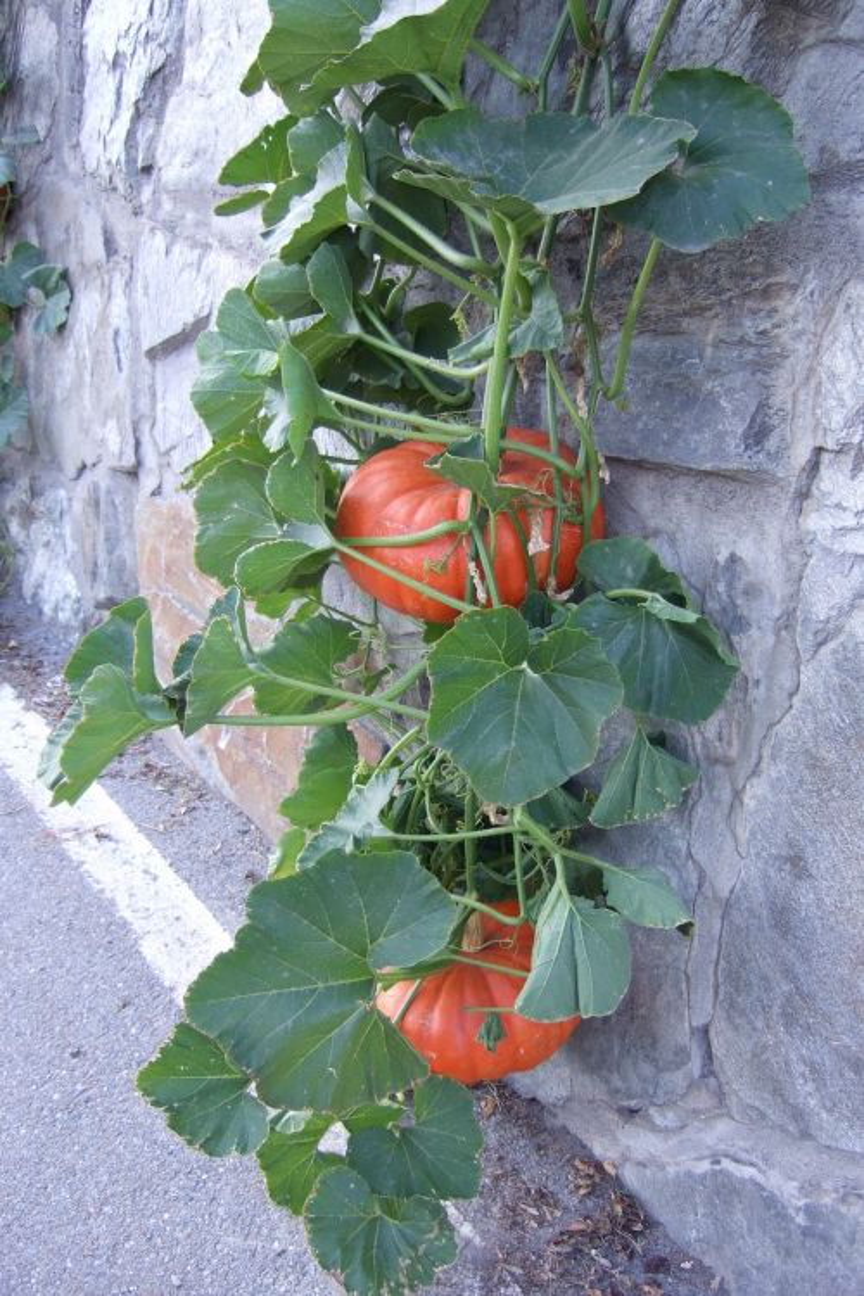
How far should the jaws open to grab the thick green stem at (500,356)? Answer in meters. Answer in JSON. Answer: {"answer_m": 0.017}
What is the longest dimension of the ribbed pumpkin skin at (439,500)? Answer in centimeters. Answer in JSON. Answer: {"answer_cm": 31.1}
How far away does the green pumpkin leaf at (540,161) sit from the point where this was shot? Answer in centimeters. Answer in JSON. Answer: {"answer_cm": 160.8}
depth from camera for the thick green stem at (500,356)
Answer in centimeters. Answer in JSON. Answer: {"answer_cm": 170.1}
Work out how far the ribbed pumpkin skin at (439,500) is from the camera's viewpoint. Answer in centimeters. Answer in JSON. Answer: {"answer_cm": 183.5}
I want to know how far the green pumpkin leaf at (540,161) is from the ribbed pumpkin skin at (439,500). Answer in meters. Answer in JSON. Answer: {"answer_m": 0.405}
